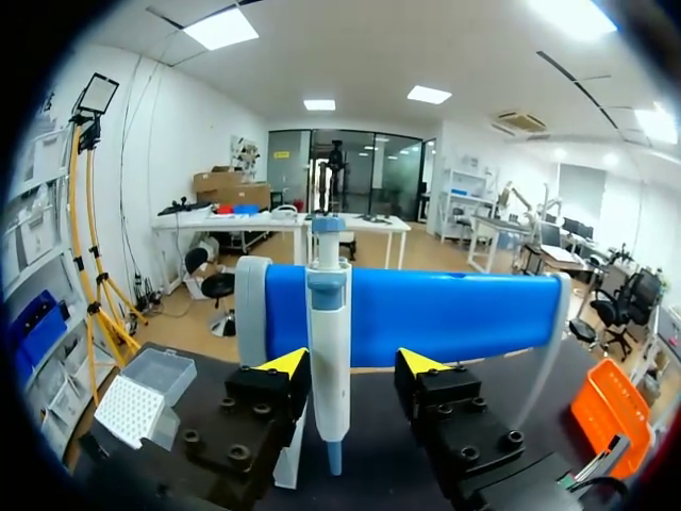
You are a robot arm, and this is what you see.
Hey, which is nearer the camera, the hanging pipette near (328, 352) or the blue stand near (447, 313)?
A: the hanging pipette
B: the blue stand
A: the hanging pipette
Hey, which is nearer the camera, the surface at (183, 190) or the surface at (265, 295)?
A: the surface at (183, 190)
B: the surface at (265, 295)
B: the surface at (265, 295)
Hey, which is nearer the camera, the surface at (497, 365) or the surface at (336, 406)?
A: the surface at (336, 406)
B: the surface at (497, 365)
A: the surface at (336, 406)
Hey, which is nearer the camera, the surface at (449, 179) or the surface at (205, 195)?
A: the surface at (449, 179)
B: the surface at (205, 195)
B: the surface at (205, 195)
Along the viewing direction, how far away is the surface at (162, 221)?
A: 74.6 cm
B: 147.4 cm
B: 147.4 cm
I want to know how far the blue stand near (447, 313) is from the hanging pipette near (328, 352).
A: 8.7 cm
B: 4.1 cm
A: 8.7 cm
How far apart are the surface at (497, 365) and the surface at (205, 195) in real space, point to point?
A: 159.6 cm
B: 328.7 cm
B: 328.7 cm
